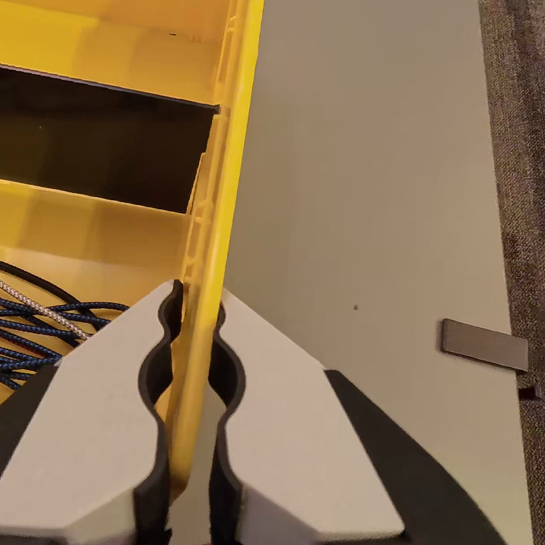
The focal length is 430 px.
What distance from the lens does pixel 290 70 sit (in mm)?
305

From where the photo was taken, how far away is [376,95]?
0.312 m

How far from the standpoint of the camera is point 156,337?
100mm

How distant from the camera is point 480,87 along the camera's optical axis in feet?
1.100

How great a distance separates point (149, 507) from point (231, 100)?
12.7 centimetres

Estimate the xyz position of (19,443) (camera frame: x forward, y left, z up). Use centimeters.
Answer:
(6.6, 4.5, -3.0)

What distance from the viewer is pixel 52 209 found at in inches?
8.51

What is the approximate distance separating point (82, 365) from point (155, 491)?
3.5cm

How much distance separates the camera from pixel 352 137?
292 mm

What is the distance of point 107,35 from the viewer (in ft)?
0.910

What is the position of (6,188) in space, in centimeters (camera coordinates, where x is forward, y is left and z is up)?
(21.4, 14.2, 4.4)

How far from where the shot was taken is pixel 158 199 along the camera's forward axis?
0.732 feet

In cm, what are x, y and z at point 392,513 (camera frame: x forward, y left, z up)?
(6.7, -1.8, -3.7)

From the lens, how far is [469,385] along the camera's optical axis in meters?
0.237
